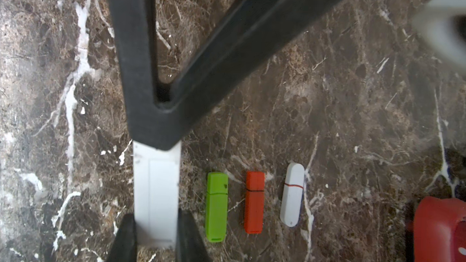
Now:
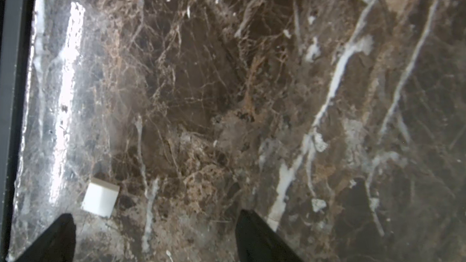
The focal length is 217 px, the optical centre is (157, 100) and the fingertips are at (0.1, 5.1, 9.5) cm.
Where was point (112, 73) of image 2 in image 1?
out of view
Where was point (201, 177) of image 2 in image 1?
[15, 23]
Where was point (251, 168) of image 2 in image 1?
[53, 11]
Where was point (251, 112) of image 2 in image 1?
out of view
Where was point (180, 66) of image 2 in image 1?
out of view
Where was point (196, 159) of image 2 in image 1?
[7, 10]
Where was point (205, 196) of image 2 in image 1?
[22, 37]
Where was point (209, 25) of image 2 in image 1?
out of view
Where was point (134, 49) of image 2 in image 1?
out of view
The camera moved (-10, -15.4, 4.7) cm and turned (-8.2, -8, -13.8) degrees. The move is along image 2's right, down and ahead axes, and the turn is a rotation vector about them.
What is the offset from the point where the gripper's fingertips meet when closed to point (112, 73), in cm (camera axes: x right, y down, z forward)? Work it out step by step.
In image 1: out of view, so can't triangulate
Estimated depth ~ 12.4 cm
Right of the camera = (x - centre x) * depth / focal length = (112 - 157) * 12.4 / 217 = -2.6 cm
Down from the camera = (y - centre y) * depth / focal length = (73 - 100) * 12.4 / 217 = -1.5 cm
Offset = (right, down, depth) - fingertips = (-2.6, -1.5, 12.4) - (0.1, 5.1, 9.5) = (-2.7, -6.6, 2.9) cm
Between the fingers? no
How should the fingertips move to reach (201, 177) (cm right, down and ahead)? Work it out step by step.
In image 1: (15, 23)
Lens distortion: small
Corrected for the turn = (15, 23) rotated by (8.2, 8, 13.8) degrees = (72, -36)
Parallax in y = -36 - 177 = -213 px
Pixels from centre = -36 - 100 = -136 px
Depth = (focal length * move down - pixels from centre * move ahead) / parallax = (217 * (-15.4) - (-136) * 4.7) / (-213) = (-3341.8 - (-639.2)) / (-213) = -2702.6 / (-213) = 12.7 cm
Right of the camera ~ 2.5 cm
Down from the camera ~ 4.2 cm
Offset = (right, down, depth) - fingertips = (2.5, 4.2, 12.7) - (0.1, 5.1, 9.5) = (2.4, -0.9, 3.2) cm
Between the fingers? no
